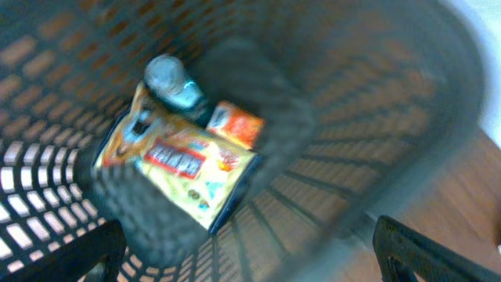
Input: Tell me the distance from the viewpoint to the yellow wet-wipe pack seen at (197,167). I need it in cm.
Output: roughly 37.4 centimeters
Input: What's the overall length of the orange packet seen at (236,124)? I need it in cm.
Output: roughly 7.6 centimeters
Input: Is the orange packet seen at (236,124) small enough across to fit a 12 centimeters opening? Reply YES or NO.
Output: YES
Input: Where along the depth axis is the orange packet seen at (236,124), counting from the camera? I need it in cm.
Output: roughly 38.7 centimeters
